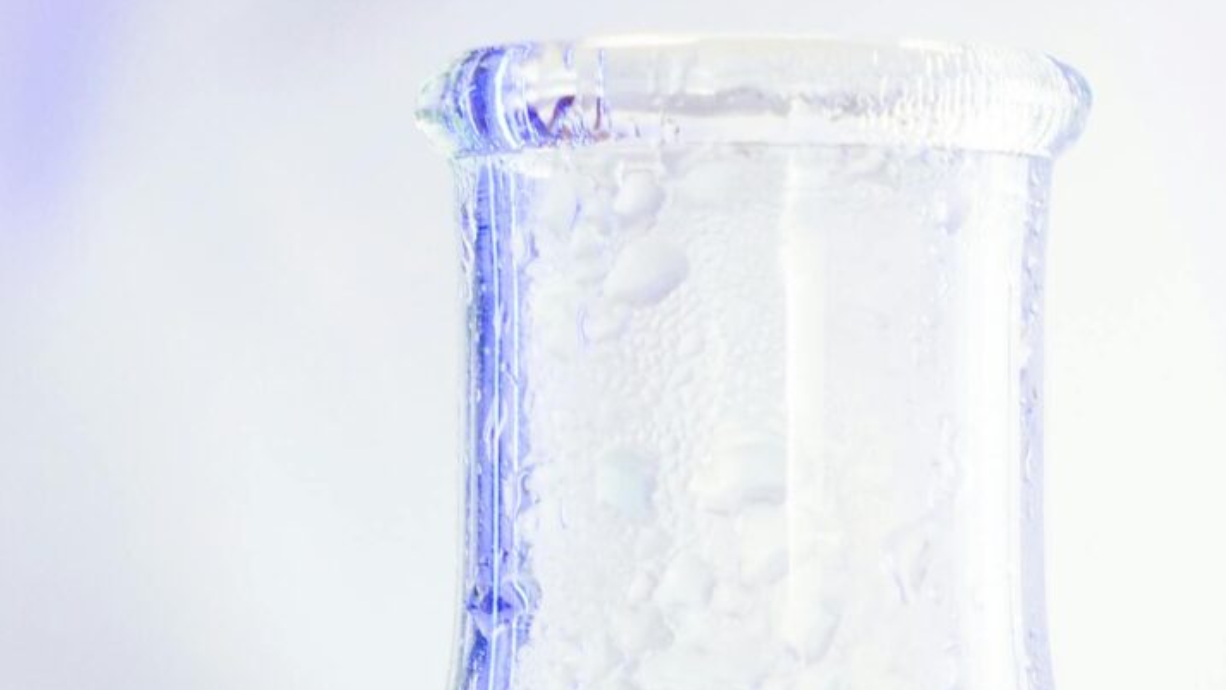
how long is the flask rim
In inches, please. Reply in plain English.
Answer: Probably 1.6 in.
